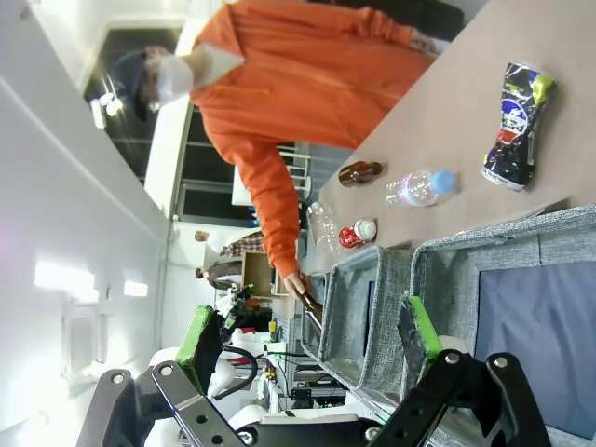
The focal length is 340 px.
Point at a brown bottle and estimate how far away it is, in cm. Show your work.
Position in the image: (358, 172)
Edge pixels: (358, 161), (362, 183)
Span in pixels = √((362 - 358)² + (183 - 161)²) = 22 px
Real span ≈ 5.2 cm
Distance = focal length × real span / span in pixels = 340 × 5.2 / 22 = 80.4 cm
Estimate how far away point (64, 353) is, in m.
2.174
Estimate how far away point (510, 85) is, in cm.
27.7
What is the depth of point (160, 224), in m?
4.929
